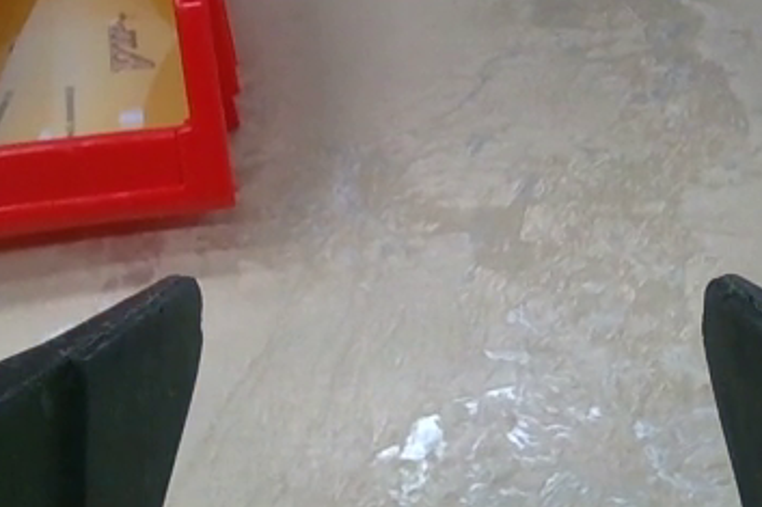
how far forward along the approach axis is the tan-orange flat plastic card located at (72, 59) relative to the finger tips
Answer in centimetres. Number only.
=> 16.6
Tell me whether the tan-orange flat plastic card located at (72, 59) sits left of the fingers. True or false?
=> true
